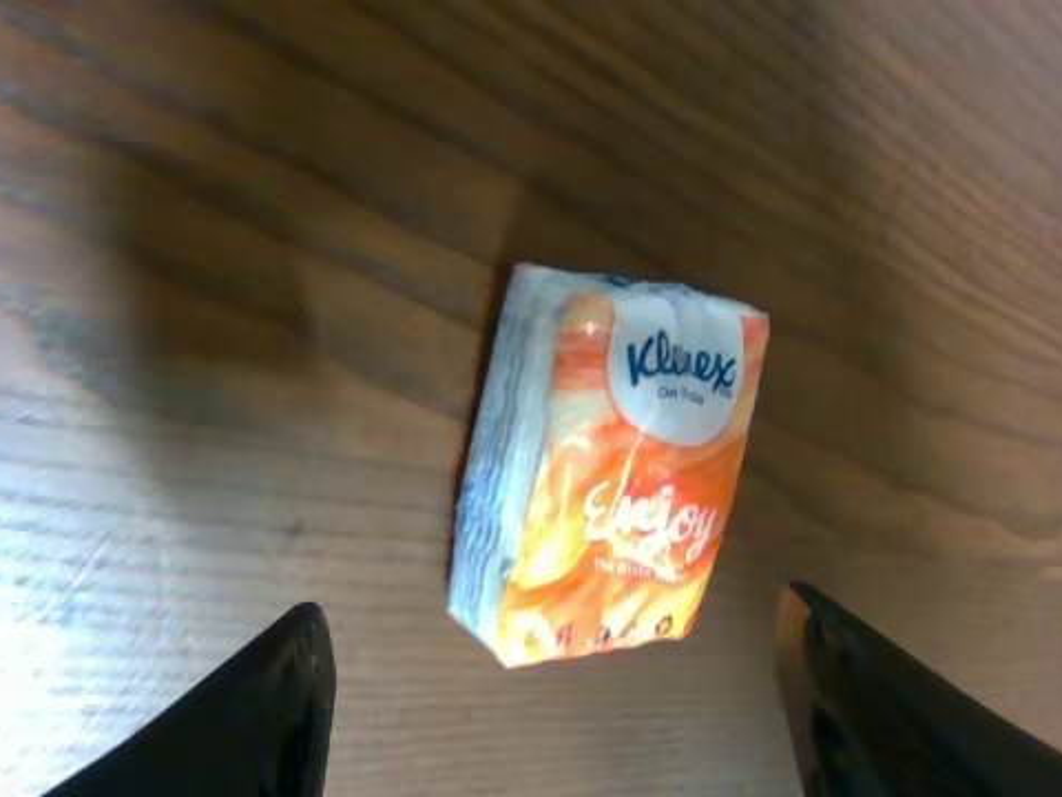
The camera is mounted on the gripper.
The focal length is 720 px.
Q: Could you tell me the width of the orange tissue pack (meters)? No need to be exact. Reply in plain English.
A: It's about 0.05 m across.
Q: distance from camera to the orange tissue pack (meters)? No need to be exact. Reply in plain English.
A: Its depth is about 0.12 m.
